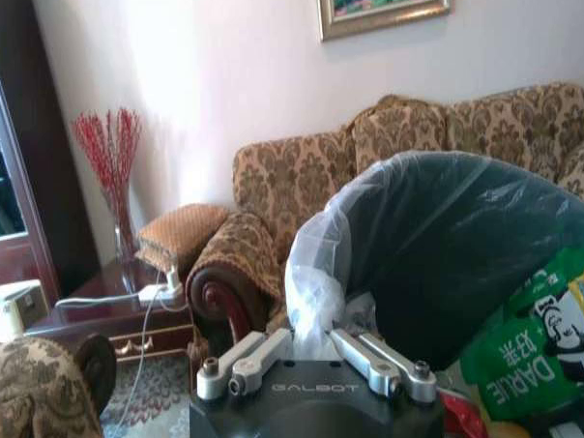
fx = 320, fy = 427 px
Camera distance of point (129, 213)?

Estimated at 207 cm.

distance camera point (569, 15)

That's 196 cm.

which one closer to camera, point (350, 100) or the green packet at (537, 343)?

The green packet at (537, 343) is closer.

What's the depth to the trash bin at (459, 248)?

That's 27 cm.

I'm checking: point (43, 299) further than 100 cm from the camera?

Yes

